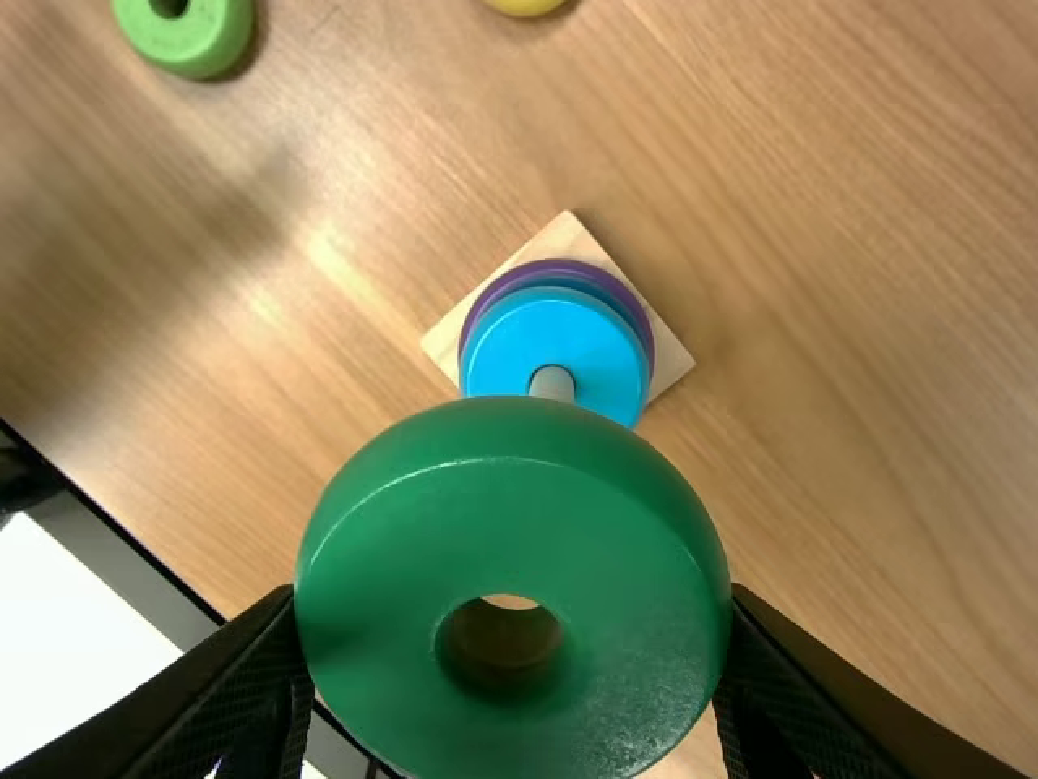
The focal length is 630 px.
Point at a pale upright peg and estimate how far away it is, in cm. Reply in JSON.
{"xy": [552, 383], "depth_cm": 19.3}
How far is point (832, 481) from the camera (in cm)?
28.9
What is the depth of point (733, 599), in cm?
8.4
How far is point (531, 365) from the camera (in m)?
0.208
